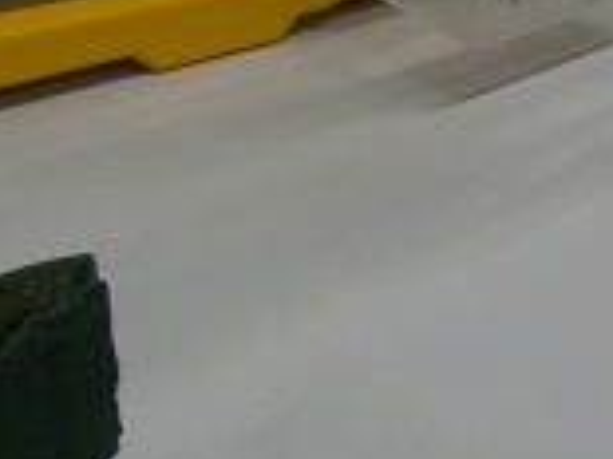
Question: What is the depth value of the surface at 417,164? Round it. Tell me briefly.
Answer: 26 centimeters.

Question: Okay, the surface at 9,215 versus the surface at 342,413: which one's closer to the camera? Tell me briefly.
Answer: Looks like the surface at 342,413.

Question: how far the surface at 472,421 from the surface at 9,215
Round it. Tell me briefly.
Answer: Around 13 centimeters.

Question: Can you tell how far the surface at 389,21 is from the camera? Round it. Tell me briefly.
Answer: The camera is 34 centimeters from the surface at 389,21.

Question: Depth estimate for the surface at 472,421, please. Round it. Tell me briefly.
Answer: The depth is 18 centimeters.

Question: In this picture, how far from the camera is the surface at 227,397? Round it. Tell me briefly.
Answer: The depth is 18 centimeters.

